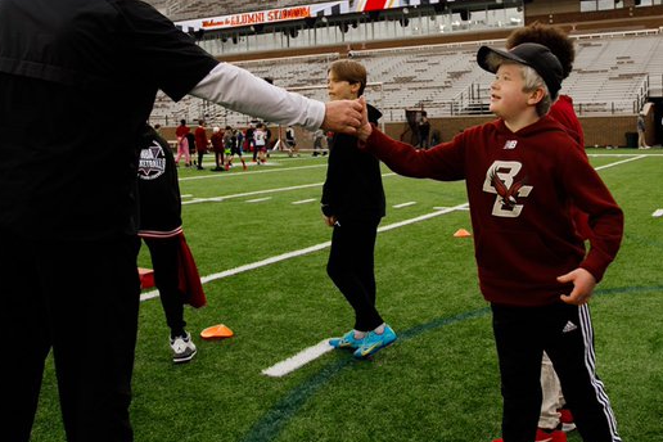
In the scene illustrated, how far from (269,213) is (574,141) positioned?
9056 mm

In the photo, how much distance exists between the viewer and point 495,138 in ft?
9.16

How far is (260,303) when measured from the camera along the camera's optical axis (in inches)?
242

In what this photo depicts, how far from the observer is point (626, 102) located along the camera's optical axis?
29.2m

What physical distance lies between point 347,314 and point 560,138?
3.39m

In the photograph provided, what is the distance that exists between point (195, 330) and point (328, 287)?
4.92ft

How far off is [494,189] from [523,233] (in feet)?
0.73

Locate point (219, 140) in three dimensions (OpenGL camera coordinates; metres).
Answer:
(-3.59, 2.72, -22.84)

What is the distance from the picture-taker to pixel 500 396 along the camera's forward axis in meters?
3.94

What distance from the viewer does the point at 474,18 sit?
4471 centimetres

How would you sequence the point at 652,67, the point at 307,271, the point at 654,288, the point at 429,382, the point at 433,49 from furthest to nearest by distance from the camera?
the point at 433,49 > the point at 652,67 > the point at 307,271 > the point at 654,288 > the point at 429,382

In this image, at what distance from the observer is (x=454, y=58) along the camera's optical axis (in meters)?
40.8

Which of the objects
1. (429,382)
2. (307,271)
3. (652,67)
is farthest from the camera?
(652,67)

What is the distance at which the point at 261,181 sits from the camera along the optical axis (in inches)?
702

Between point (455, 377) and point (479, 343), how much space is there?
0.63 metres

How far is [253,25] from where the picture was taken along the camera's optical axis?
169 feet

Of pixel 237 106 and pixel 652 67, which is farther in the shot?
pixel 652 67

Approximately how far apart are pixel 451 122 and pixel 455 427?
29963mm

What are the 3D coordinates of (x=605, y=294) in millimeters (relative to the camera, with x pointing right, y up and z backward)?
(2451, -651, -5755)

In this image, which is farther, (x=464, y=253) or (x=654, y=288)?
(x=464, y=253)

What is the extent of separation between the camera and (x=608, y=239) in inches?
98.4

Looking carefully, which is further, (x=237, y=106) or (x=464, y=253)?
(x=464, y=253)

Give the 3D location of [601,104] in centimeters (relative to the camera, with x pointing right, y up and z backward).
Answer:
(1262, 541, -2964)
